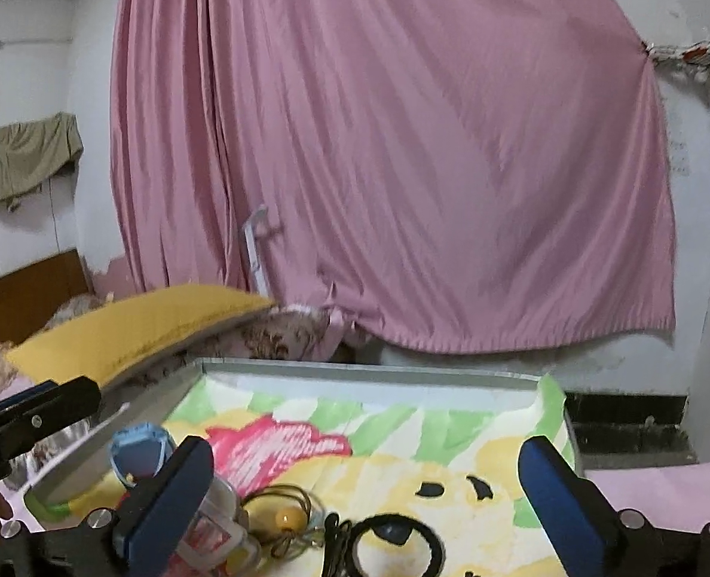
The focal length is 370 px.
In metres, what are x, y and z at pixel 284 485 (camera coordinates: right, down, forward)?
(-0.048, 0.128, 0.215)

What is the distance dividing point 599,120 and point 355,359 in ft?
4.180

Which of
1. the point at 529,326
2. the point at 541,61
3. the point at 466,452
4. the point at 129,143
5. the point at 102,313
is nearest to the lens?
the point at 466,452

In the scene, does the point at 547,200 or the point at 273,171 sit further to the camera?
the point at 273,171

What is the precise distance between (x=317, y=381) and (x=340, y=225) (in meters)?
1.054

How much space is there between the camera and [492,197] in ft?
3.585

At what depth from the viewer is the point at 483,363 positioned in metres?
1.276

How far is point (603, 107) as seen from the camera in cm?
85.2

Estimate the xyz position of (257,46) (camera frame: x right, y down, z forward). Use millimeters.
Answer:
(-396, -1004, 1229)

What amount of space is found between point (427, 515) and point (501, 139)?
1115mm

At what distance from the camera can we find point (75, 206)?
6.719 ft

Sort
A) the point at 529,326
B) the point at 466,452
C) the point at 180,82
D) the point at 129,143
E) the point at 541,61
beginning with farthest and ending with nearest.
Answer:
the point at 129,143 → the point at 180,82 → the point at 529,326 → the point at 541,61 → the point at 466,452

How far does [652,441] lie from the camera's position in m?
0.986

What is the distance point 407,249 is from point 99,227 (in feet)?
6.592

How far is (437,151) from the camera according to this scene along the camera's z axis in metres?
1.120

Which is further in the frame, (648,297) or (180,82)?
(180,82)

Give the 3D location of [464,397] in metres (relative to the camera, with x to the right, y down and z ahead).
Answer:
(0.090, 0.089, 0.284)

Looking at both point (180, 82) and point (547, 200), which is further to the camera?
point (180, 82)

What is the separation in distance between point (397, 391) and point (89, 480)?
0.282 m

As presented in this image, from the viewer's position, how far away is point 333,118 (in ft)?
4.032

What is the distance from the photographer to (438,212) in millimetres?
1184

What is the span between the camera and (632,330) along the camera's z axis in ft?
3.345

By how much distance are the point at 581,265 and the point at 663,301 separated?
1.136ft
